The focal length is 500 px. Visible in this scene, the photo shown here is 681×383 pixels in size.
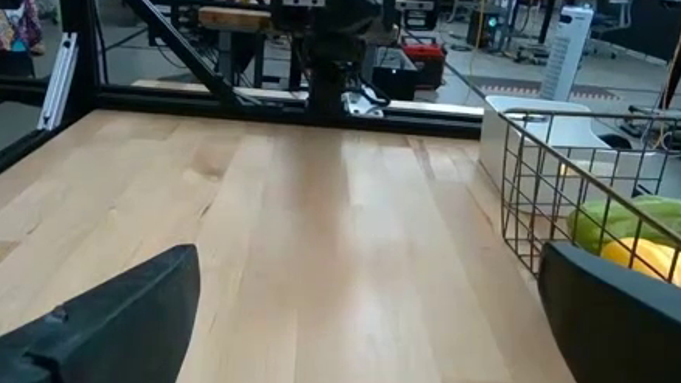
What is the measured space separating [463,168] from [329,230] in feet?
0.83

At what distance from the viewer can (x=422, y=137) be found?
0.73m

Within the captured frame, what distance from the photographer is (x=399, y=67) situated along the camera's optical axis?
1966 mm

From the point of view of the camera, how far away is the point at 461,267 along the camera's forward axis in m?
0.43

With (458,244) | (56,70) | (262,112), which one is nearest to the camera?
(458,244)

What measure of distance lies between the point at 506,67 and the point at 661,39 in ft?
3.34

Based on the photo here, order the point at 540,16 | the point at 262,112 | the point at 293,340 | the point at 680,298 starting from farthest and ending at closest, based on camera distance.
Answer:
the point at 540,16, the point at 262,112, the point at 293,340, the point at 680,298

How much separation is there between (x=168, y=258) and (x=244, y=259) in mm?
308

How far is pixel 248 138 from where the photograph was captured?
0.65 meters

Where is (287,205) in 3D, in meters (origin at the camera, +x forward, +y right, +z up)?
(0.494, -0.052, -0.014)

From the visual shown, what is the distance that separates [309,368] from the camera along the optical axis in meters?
0.31

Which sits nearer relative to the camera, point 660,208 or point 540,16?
point 660,208

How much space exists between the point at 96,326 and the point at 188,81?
0.74 meters

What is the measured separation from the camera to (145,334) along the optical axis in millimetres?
81

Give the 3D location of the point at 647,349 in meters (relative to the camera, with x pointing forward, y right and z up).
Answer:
(0.078, 0.046, -0.024)

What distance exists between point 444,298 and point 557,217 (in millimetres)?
217

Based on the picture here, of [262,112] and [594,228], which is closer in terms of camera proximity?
[594,228]

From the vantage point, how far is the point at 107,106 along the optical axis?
0.69 m

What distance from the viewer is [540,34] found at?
433.2 centimetres

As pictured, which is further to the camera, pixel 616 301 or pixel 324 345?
pixel 324 345

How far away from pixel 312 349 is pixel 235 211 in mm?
188

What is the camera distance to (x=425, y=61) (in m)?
2.88

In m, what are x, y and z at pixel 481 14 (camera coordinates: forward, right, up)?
(4.314, 1.185, 1.491)
